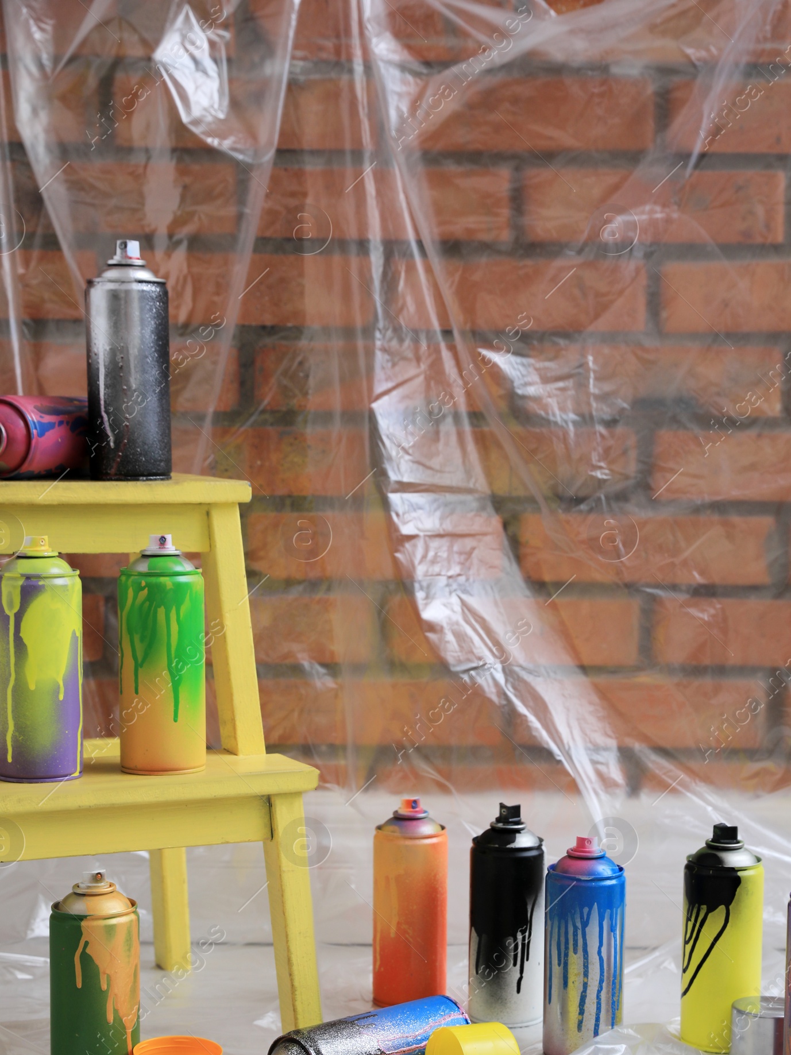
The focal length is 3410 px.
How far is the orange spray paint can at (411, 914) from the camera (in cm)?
293.5
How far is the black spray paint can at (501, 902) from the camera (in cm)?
290.2
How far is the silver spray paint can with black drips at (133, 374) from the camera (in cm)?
276.8
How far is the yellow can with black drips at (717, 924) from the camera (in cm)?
282.6
